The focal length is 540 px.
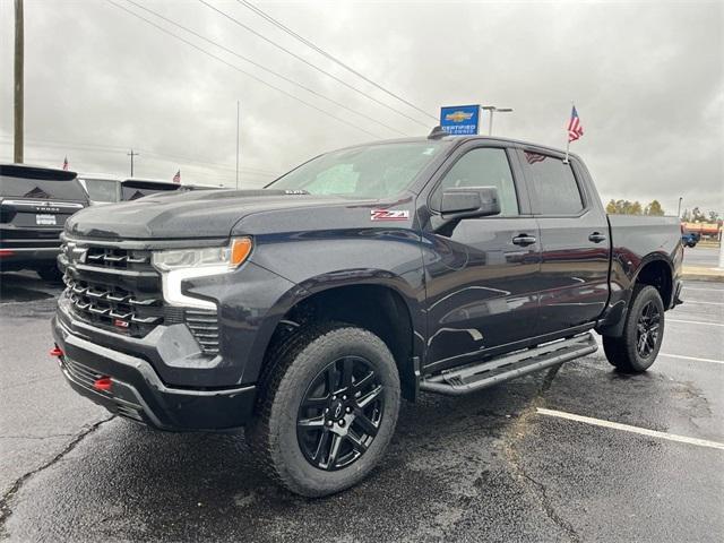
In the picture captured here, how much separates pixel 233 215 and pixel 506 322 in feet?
6.56

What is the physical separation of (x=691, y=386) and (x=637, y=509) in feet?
9.09

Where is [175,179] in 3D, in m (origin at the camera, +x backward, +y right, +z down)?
(-21.09, -7.26, -3.60)

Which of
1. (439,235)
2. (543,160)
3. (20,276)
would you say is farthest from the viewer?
(20,276)

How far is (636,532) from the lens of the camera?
2.51 metres

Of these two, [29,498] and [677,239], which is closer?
[29,498]

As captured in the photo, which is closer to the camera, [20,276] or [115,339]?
[115,339]

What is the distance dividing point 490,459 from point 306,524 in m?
1.26

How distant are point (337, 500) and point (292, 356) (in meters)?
0.80

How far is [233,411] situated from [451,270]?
4.76 ft

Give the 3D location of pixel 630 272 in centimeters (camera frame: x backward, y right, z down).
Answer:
(-476, 237, 0)

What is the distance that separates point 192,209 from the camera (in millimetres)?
2479

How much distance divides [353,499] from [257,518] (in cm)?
49

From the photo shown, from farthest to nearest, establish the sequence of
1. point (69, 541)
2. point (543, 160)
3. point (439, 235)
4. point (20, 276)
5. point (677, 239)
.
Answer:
point (20, 276) → point (677, 239) → point (543, 160) → point (439, 235) → point (69, 541)

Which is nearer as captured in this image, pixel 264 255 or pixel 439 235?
pixel 264 255

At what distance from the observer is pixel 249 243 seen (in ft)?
7.85

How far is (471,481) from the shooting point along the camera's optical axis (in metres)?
2.94

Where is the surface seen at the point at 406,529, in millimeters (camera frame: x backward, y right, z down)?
(-2457, 203, 1175)

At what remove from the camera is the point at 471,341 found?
3.38m

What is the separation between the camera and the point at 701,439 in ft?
12.0

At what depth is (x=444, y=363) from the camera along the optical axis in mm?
3270

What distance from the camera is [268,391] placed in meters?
2.50

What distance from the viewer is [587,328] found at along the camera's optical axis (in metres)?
4.55
